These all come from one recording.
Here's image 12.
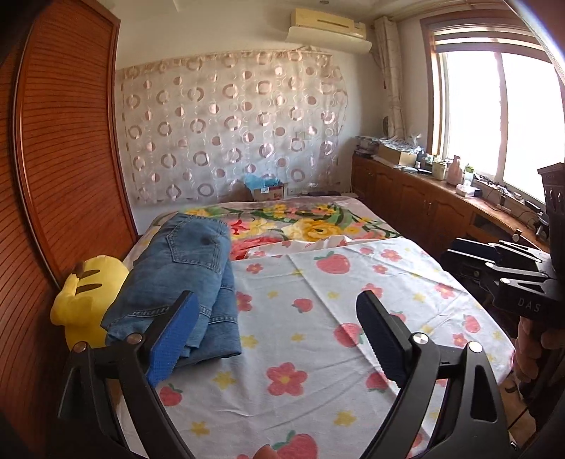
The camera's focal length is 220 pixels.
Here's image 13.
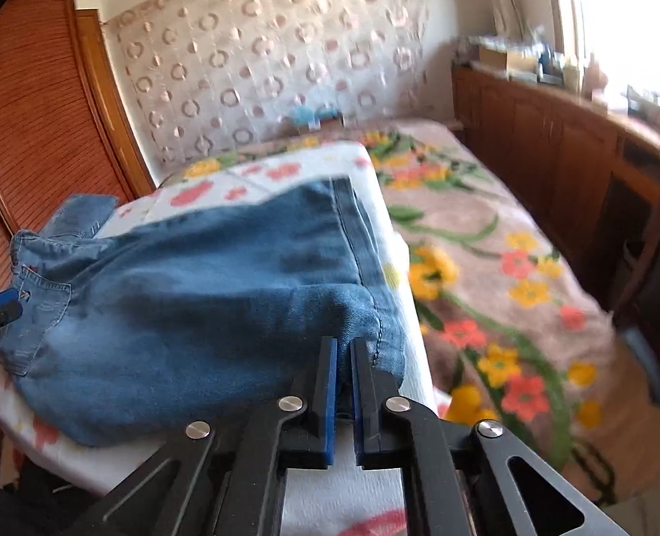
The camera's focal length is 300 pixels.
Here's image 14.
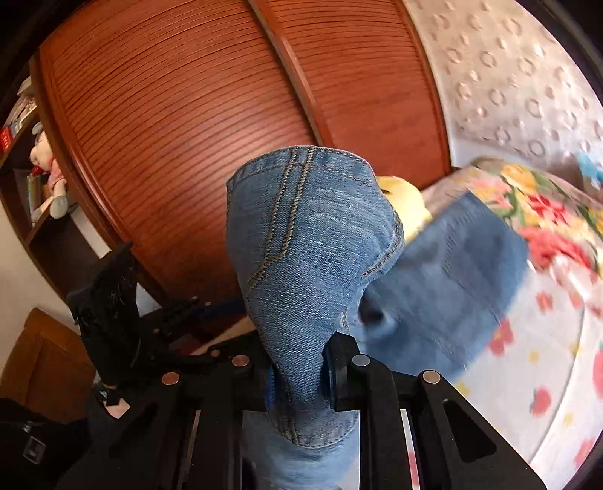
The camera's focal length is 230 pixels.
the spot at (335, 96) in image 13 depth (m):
2.20
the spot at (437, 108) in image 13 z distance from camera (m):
2.19
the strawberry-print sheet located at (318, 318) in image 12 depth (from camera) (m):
0.33
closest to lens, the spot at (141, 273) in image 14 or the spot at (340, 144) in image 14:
spot at (141, 273) in image 14
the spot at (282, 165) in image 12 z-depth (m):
2.02
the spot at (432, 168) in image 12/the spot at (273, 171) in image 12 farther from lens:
spot at (273, 171) in image 12
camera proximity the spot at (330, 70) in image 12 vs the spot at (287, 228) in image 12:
spot at (287, 228) in image 12
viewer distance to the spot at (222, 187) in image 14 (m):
0.70
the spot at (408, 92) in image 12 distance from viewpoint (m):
1.48
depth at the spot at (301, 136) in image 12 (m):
1.92
